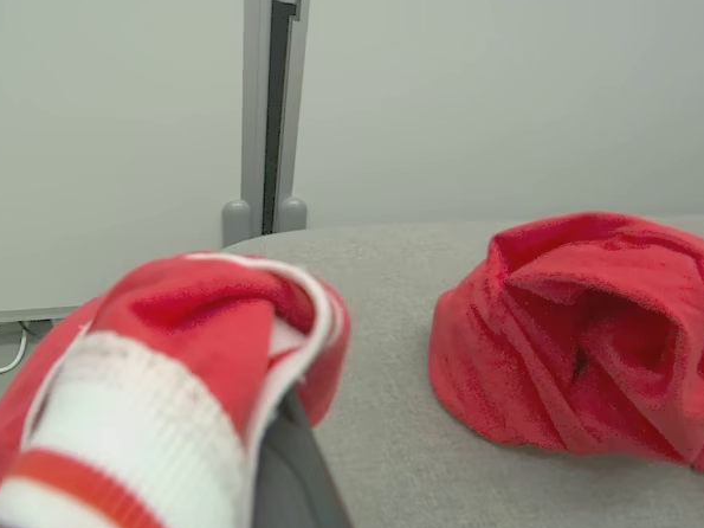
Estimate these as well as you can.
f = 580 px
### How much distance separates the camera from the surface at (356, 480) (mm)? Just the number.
282

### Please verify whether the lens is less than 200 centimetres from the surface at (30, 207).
yep

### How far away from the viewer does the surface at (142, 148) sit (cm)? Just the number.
70.4

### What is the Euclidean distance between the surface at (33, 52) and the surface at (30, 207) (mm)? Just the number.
198

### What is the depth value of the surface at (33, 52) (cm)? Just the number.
60.7

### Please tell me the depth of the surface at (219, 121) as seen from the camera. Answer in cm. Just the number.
71.7

